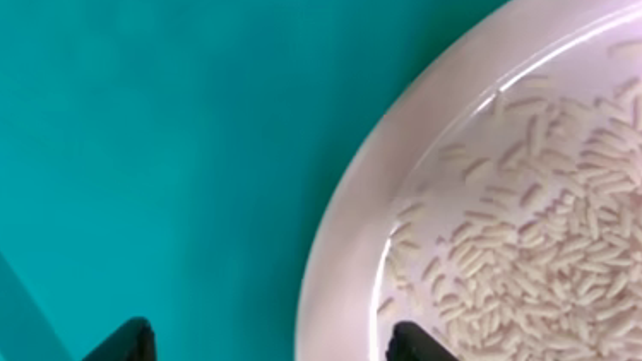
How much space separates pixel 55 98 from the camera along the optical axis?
0.512 ft

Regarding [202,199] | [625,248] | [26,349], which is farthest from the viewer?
[26,349]

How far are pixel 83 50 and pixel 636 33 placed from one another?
0.440 ft

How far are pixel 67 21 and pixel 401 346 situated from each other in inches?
4.93

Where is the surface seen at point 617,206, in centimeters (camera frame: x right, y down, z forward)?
(5.7, 0.5, 11.4)

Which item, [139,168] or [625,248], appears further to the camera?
[139,168]

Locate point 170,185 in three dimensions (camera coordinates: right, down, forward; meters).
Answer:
(-0.042, 0.001, 0.153)

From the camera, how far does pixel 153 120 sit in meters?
0.149

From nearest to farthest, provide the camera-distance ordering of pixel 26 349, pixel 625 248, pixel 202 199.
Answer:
pixel 625 248 → pixel 202 199 → pixel 26 349

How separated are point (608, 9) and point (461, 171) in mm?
42

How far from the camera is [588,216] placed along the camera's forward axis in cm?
11.6

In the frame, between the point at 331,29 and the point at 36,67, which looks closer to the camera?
the point at 331,29

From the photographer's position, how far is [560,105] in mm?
116

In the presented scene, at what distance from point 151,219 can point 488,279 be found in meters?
0.091

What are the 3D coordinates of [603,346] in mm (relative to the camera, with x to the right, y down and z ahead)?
(57, 33, 120)

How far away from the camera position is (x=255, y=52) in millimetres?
138

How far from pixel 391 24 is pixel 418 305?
0.213 feet

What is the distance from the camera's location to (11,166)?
167mm

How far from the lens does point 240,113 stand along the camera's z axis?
143 mm

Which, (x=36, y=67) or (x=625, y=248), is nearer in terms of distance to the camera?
(x=625, y=248)

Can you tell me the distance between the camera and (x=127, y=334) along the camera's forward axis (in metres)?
0.085

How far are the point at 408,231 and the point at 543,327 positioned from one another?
0.111 ft

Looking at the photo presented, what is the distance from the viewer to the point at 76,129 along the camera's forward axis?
0.514 feet
